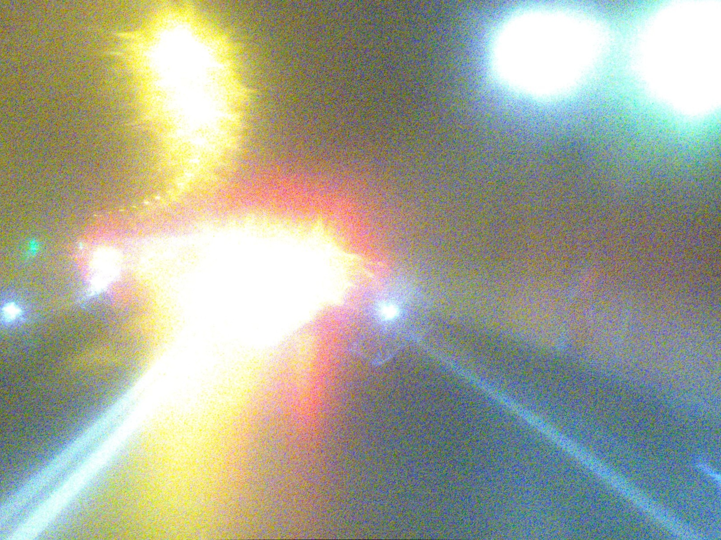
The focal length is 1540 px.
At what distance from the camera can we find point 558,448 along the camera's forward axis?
39.5 ft

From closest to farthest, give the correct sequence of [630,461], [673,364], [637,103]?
[630,461], [673,364], [637,103]

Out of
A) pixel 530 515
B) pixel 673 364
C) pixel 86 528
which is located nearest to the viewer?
pixel 86 528

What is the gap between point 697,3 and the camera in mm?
13600

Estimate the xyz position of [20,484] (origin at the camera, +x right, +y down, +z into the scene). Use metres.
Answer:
(-2.01, 1.26, 9.08)

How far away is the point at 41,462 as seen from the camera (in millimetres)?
9979

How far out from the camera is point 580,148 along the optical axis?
67.3ft

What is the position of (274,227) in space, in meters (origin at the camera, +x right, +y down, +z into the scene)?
(-1.64, -0.80, 29.32)

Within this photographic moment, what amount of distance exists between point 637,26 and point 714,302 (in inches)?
145

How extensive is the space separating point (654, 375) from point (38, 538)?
8.68m

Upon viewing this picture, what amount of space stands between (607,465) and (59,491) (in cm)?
396

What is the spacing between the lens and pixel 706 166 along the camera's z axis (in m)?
14.0

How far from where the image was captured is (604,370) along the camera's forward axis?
17.4 meters

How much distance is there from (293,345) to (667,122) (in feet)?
48.9

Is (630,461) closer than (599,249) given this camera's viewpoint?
Yes

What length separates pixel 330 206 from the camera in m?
29.5

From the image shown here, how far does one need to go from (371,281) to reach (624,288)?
12122 mm

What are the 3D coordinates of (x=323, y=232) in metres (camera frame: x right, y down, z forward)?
(-0.71, -0.71, 29.33)

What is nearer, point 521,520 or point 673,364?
point 521,520

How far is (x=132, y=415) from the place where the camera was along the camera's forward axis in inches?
528

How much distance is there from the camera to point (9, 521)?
27.1 feet

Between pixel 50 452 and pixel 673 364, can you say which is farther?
pixel 673 364

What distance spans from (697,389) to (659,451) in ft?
11.9
